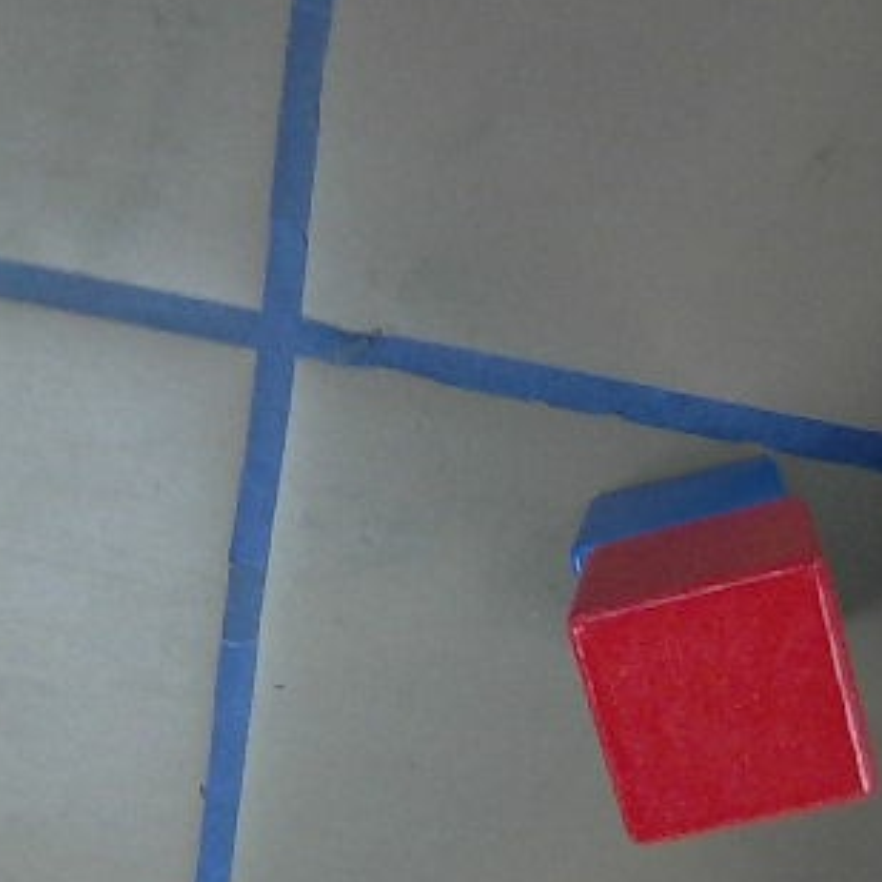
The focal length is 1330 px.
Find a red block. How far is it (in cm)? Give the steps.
Pixel: (703, 626)
Opposite edges: (590, 703), (845, 643)
Size in the image = √((845 - 590)² + (703 - 643)²) = 262 px
Real size ≈ 4.8 cm
Depth = focal length × real size / size in the image = 1330 × 4.8 / 262 = 24.4 cm
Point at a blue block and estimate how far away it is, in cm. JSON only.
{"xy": [672, 503], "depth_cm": 30.6}
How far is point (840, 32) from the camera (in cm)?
30.2
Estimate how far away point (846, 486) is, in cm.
33.0
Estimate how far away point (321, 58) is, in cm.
31.2
